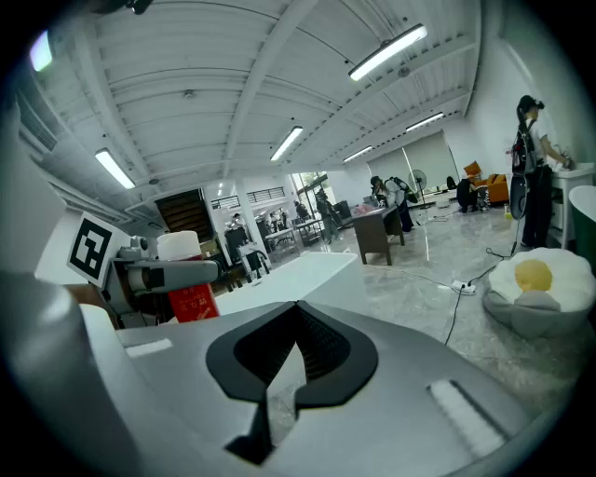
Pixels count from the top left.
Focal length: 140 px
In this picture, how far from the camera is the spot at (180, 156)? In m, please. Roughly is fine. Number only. 2.0
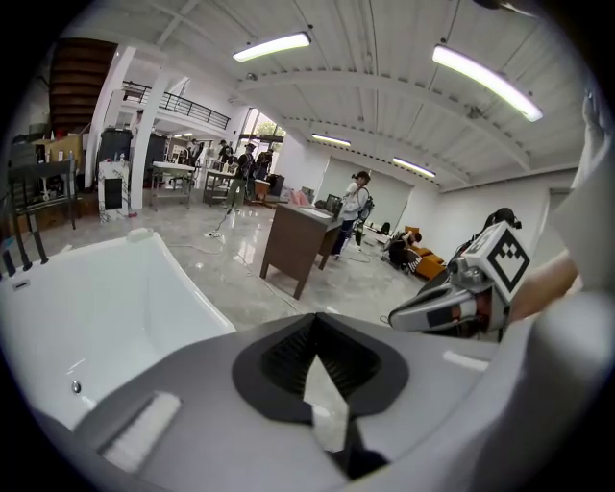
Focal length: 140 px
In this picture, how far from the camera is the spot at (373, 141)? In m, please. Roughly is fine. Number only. 3.0
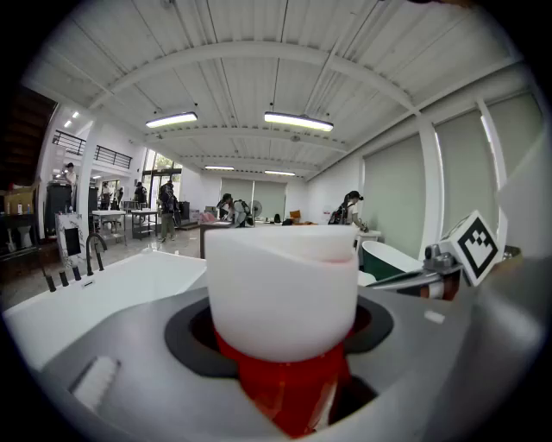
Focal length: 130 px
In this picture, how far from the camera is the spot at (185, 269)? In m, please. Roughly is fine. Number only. 0.9
